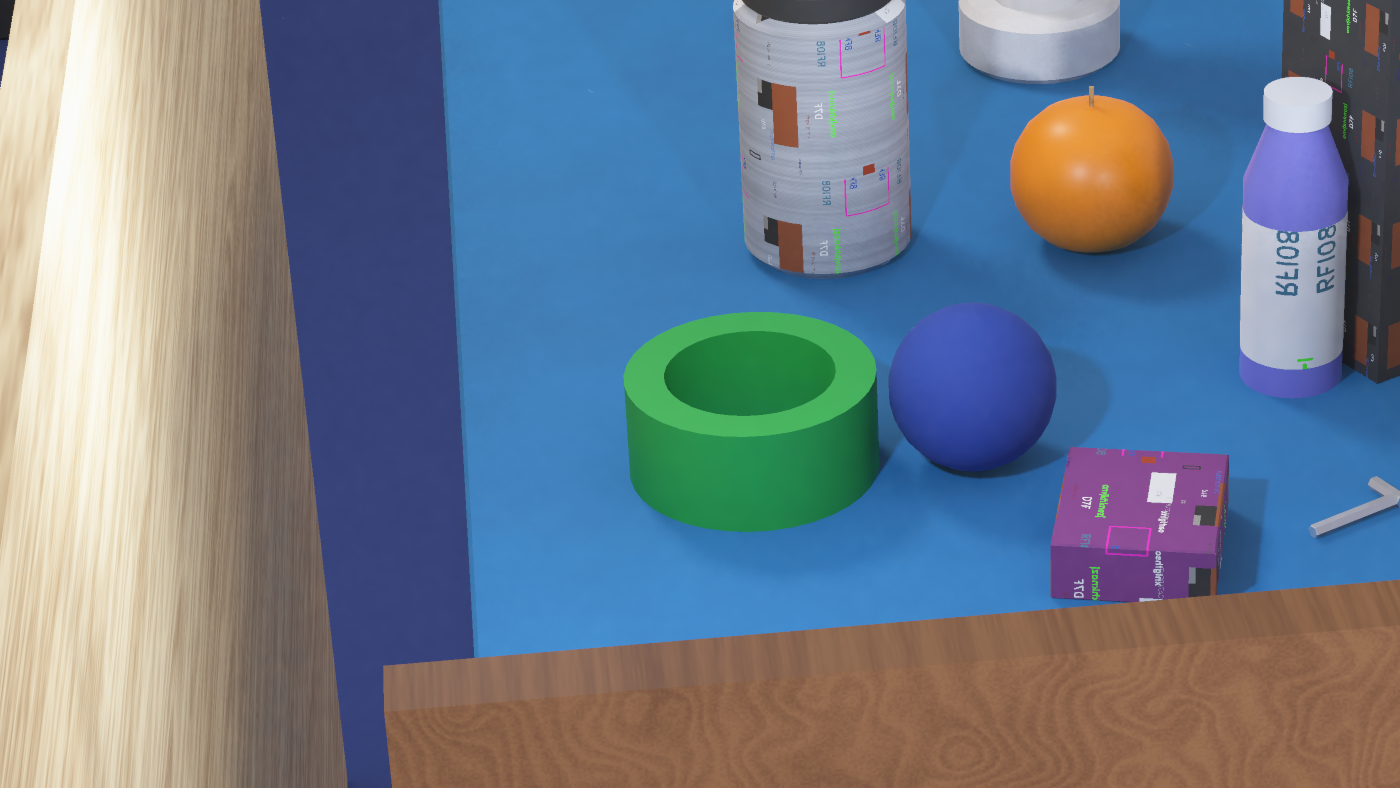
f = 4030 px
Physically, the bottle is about 0.15 meters in length.
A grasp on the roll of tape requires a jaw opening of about 0.11 meters.
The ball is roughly 0.07 meters across.
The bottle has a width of 0.05 meters.
